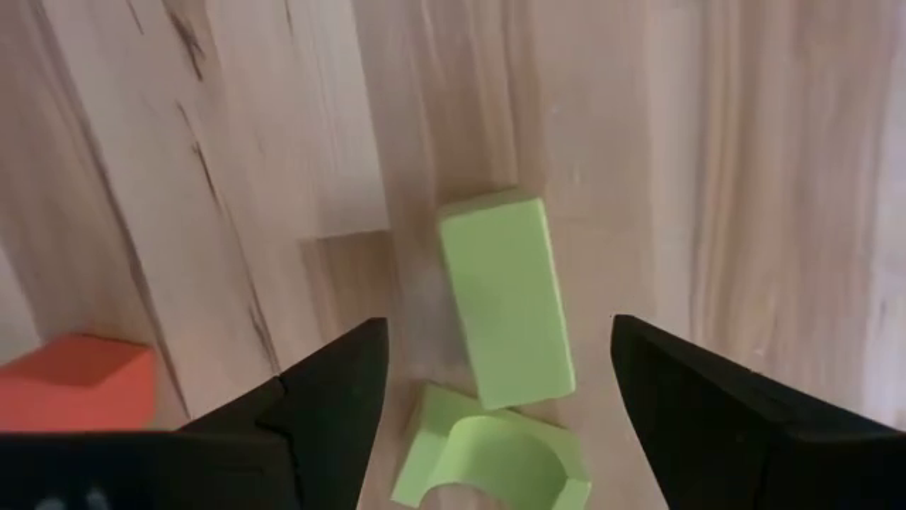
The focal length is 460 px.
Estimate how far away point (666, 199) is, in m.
0.15
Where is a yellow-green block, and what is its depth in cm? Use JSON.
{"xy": [496, 238], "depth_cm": 13.3}
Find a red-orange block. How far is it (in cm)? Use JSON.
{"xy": [77, 387], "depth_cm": 13.7}
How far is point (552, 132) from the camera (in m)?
0.15
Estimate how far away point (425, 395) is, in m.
0.16
